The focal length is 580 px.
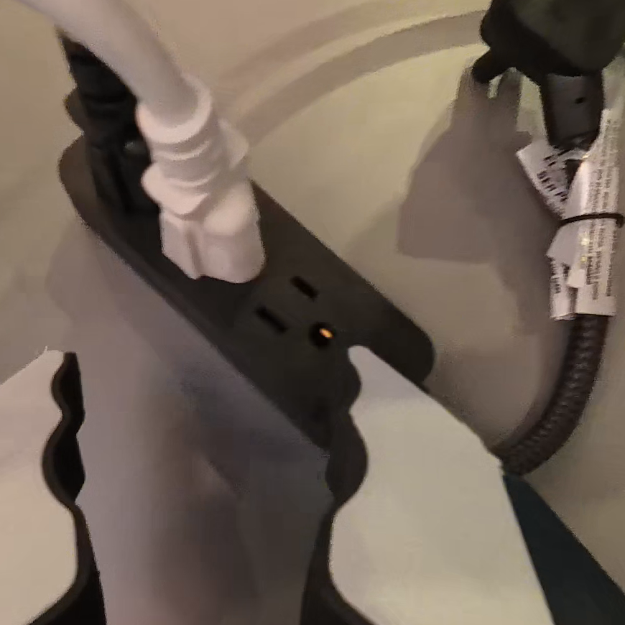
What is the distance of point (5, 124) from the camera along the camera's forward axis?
192 mm

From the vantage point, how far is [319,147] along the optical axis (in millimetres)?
201

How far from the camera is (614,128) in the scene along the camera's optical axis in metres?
0.212

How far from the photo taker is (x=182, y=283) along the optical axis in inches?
6.26

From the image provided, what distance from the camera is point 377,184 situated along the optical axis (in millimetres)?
199

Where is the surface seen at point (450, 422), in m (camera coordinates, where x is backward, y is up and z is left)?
(-0.105, -0.020, -0.022)

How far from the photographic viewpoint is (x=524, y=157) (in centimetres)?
19.8

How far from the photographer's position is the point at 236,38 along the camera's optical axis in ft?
0.690

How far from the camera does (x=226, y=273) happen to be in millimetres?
151

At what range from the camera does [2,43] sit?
0.201 meters
